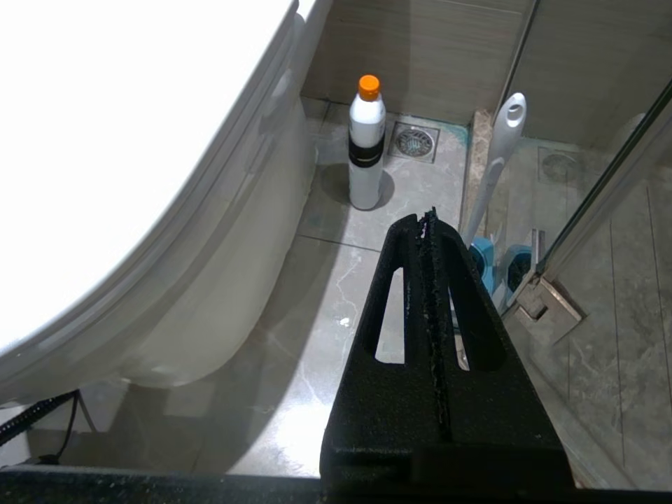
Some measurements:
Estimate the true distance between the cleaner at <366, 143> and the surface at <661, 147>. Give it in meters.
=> 0.50
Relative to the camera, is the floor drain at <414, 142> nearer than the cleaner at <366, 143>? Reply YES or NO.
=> NO
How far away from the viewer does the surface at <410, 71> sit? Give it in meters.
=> 0.87
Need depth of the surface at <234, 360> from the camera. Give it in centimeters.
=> 74
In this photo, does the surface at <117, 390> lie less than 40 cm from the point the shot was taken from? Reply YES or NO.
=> NO
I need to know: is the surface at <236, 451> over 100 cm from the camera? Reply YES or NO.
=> NO
